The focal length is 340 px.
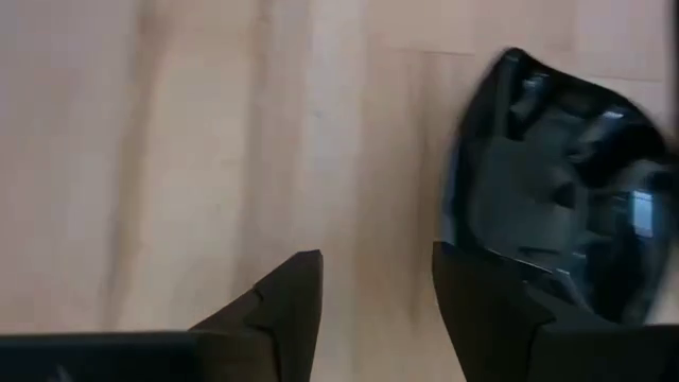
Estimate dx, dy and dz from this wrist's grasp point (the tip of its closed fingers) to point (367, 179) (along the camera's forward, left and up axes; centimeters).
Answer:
(2.8, 0.0, 2.5)

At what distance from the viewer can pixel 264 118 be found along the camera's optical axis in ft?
0.457

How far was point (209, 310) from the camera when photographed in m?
0.129

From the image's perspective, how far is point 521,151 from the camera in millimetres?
113

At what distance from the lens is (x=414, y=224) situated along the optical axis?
13.6cm

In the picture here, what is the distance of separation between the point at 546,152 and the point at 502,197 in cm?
2.2

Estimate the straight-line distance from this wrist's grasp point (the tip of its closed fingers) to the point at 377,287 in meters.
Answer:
0.029

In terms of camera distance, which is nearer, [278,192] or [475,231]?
[475,231]

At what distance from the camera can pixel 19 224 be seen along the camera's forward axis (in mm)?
130

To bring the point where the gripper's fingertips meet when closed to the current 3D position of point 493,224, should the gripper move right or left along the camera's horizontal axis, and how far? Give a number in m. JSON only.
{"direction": "right", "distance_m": 0.038}

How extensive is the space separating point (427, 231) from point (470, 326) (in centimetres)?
5.8

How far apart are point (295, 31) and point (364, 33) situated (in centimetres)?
2.9

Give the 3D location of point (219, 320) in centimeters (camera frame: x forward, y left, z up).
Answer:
(6.2, 2.2, -2.3)

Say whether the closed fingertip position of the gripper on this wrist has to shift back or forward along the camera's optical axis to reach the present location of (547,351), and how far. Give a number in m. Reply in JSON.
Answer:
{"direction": "back", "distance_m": 0.055}

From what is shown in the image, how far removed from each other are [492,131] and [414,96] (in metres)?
0.040

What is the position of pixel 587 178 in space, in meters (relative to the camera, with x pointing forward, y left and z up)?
(0.112, -0.080, 0.005)

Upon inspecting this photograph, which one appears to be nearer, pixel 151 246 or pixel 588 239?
pixel 588 239

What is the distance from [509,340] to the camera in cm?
6.4

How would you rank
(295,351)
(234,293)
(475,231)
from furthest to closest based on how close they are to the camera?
(234,293) → (475,231) → (295,351)

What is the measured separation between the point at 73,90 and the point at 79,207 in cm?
4.8

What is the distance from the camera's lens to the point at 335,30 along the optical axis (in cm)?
14.5

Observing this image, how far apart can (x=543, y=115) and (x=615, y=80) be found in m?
0.066

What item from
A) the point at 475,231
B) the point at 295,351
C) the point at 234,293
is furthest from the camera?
the point at 234,293

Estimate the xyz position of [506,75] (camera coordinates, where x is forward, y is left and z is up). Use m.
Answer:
(0.116, -0.056, 0.040)

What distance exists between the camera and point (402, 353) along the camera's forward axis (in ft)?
0.428

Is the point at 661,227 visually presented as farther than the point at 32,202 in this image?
No

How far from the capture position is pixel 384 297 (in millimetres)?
133
